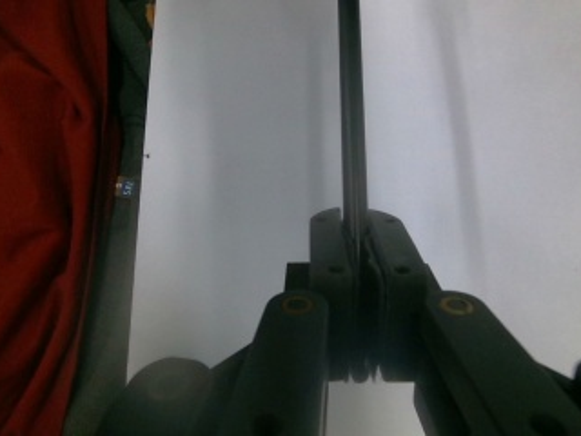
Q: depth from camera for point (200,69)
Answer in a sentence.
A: That's 0.185 m.
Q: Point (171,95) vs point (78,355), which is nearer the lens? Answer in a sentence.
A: Pretty sure it's point (171,95).
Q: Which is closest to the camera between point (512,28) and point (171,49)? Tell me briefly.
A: Point (512,28), I think.
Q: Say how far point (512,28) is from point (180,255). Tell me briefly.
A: Estimated: 0.171 m.
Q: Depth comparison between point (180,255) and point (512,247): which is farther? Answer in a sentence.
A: That would be point (180,255).
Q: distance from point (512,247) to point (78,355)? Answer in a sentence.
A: It comes to 0.250 m.
